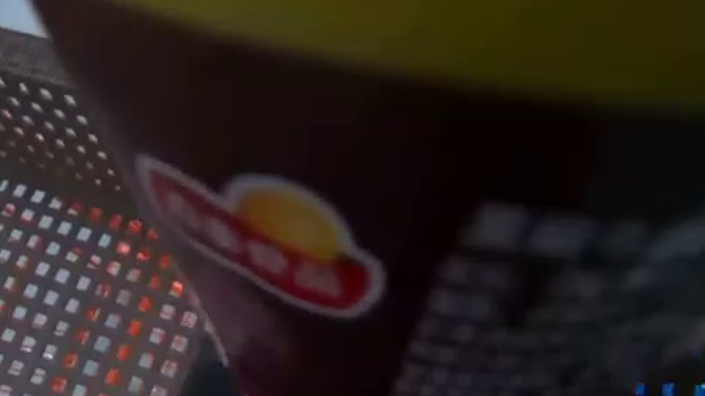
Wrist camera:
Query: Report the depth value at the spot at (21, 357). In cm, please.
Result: I'd estimate 21.5 cm.
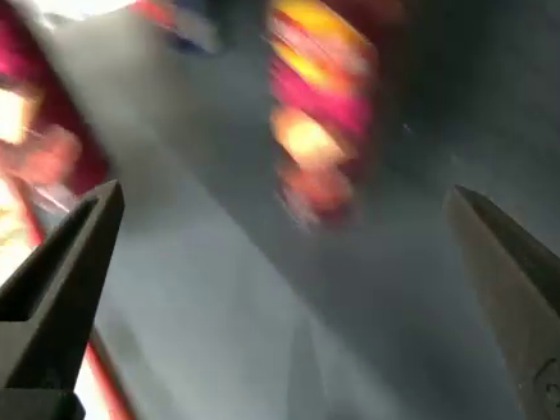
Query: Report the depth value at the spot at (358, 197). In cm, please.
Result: I'd estimate 38.4 cm.
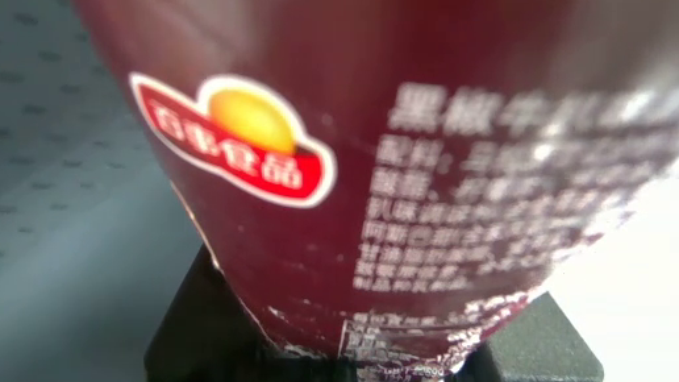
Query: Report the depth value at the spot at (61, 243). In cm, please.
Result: I'd estimate 30.4 cm.
